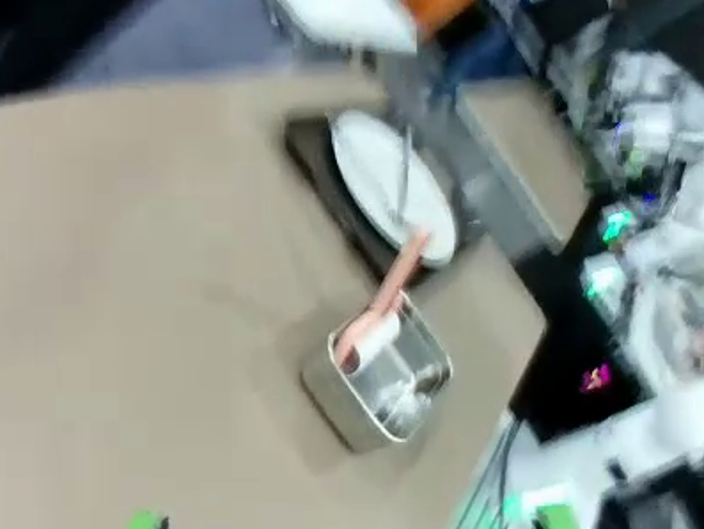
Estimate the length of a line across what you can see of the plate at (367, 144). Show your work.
Physical span ≈ 26.5 cm
Edges: (340, 116), (447, 259)
Span in the image = √((447 − 340)² + (259 − 116)²) = 179 px
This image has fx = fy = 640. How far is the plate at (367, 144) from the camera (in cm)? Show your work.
Depth = focal length × physical span ÷ span in the image = 640 × 26.5 ÷ 179 = 94.7 cm
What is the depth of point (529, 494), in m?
1.07
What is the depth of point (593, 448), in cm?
100.7
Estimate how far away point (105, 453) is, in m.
0.44
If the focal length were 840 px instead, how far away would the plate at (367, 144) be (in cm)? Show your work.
Depth = focal length × physical span ÷ span in the image = 840 × 26.5 ÷ 179 = 124.4 cm
